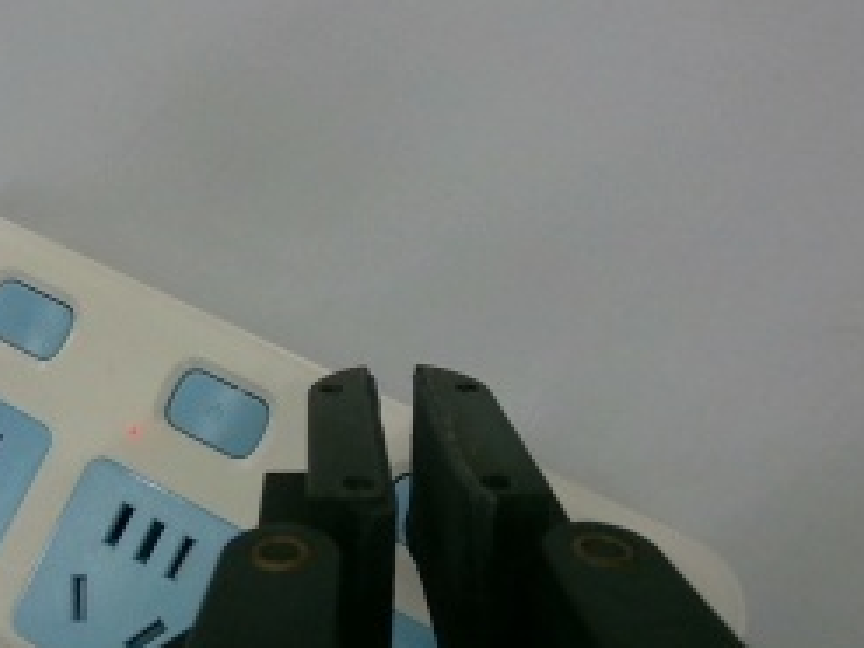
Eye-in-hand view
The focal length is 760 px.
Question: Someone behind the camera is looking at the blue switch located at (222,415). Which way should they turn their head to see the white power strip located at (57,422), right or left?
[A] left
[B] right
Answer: A

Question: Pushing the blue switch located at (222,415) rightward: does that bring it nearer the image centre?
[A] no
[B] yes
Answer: B

